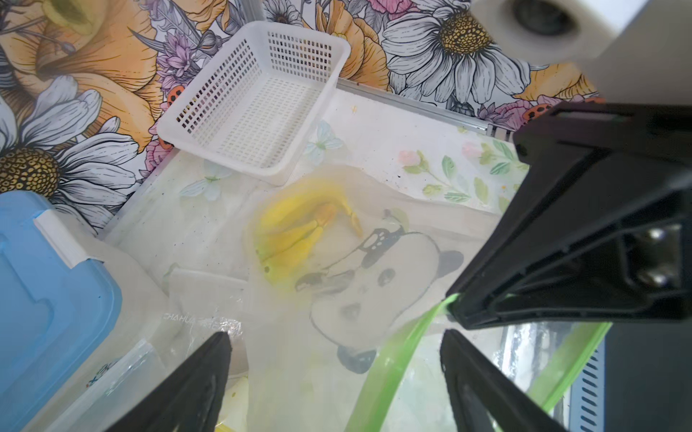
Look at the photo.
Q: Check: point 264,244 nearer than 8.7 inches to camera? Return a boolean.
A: False
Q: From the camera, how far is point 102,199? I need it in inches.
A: 18.9 inches.
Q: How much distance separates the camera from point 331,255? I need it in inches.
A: 17.0 inches.
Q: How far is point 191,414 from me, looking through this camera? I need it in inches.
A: 2.9 inches.
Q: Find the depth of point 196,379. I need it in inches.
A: 2.9 inches.
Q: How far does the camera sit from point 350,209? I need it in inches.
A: 18.3 inches.
